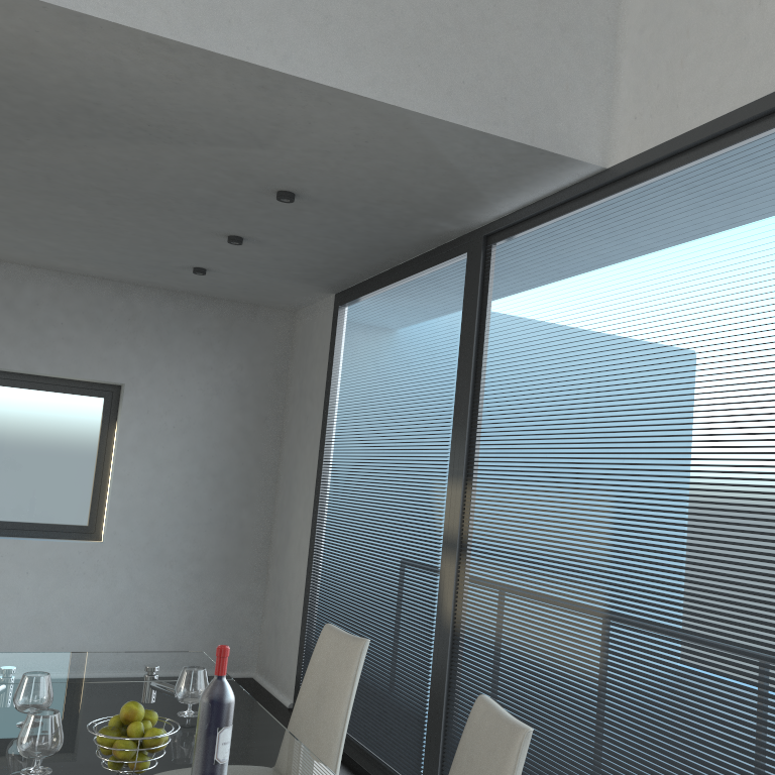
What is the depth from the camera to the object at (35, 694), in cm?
239.5
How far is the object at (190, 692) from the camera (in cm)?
262.9
